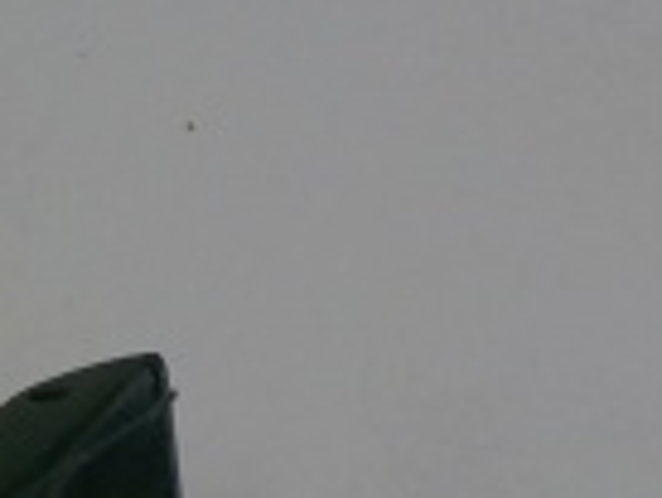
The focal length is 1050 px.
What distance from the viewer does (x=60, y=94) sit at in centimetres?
25.2

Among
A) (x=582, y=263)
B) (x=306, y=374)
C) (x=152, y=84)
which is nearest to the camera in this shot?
(x=306, y=374)

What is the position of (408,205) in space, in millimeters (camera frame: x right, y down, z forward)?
(18, -10, 238)

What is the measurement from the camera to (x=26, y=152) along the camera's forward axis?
235mm

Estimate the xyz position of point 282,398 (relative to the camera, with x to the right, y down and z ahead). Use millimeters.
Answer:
(-8, 26, 188)

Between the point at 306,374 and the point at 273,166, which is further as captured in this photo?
the point at 273,166

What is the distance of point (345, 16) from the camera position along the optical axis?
0.303 metres

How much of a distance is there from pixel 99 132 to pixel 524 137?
10.0 cm

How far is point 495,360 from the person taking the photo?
20.2 centimetres

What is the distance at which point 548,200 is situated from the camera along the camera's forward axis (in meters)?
0.247

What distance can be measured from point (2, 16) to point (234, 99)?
0.059 metres

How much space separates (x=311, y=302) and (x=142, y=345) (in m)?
0.033

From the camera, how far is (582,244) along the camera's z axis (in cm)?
23.5

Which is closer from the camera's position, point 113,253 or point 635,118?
point 113,253

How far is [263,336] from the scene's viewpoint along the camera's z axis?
0.199m

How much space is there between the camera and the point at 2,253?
0.209 m

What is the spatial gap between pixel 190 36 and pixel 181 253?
0.086 metres

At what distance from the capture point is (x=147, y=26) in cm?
28.3

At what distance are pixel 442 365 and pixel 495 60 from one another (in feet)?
0.415

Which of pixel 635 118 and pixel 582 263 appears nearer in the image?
pixel 582 263

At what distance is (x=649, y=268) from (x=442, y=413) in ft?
0.238

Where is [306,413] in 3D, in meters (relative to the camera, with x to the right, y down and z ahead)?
(-0.003, 0.029, 0.185)

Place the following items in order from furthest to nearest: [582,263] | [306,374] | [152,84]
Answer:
[152,84], [582,263], [306,374]
